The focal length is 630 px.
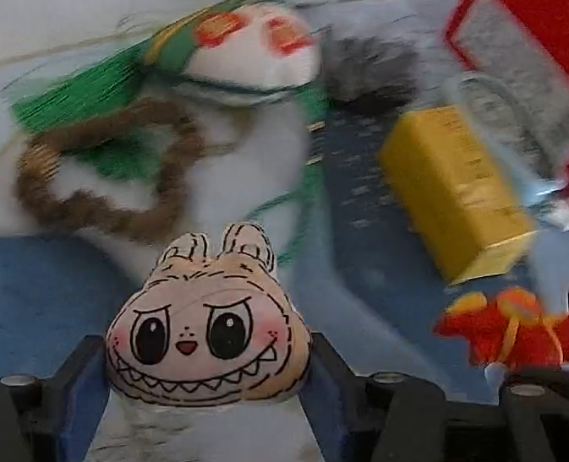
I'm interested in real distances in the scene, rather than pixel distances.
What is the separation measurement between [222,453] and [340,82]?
0.17 metres

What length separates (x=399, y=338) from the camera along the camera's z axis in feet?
0.79

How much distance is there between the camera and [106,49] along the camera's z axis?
0.912 ft

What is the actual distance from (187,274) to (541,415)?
90 mm

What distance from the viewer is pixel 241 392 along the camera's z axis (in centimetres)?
13.8

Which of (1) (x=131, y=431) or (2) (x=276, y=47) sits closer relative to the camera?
(1) (x=131, y=431)

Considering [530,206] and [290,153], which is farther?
[530,206]

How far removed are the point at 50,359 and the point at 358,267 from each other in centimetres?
12.5

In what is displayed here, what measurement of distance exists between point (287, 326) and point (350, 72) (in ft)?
0.58

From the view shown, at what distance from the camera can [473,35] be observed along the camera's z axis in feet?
1.11

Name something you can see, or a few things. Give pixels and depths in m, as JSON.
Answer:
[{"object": "rabbit-eared monster plush", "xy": [206, 340], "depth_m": 0.137}]

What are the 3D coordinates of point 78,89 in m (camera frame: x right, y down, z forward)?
(-0.088, -0.060, 0.256)

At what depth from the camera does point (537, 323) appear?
0.16 metres

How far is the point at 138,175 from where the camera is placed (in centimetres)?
24.5

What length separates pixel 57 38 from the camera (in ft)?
0.90

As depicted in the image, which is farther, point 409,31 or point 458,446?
point 409,31

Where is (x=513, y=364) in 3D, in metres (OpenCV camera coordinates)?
(0.062, 0.036, 0.160)

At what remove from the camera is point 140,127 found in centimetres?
24.9
